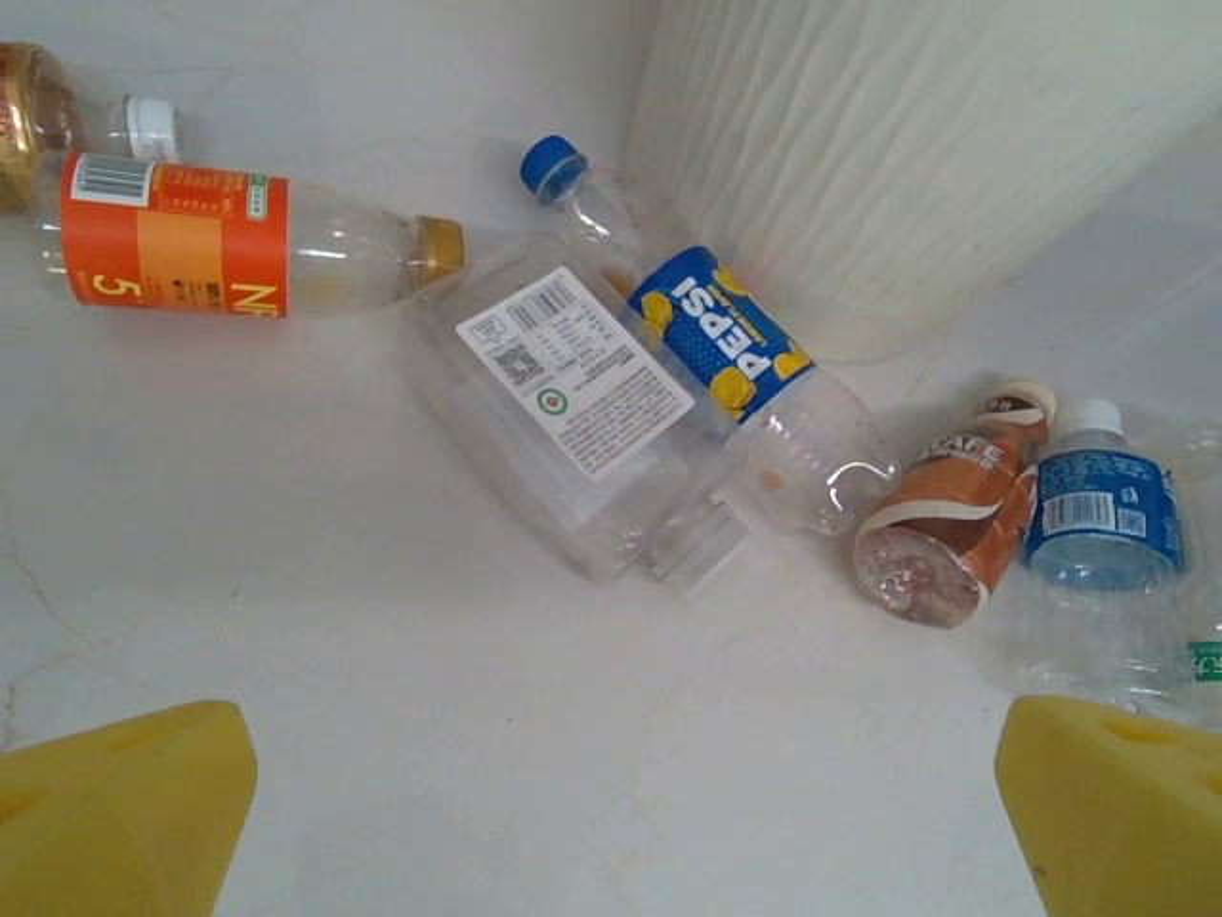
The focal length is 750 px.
**Question:** What's the end-to-end length of the white label at (583,377)? (in cm) Just the number.
**Answer:** 8.4

**Question:** Do you know how wide the blue label at (694,300) is? (in cm) Just the number.
**Answer:** 4.0

**Question:** How long is the blue label at (694,300) in reality? (in cm) Just the number.
**Answer:** 7.5

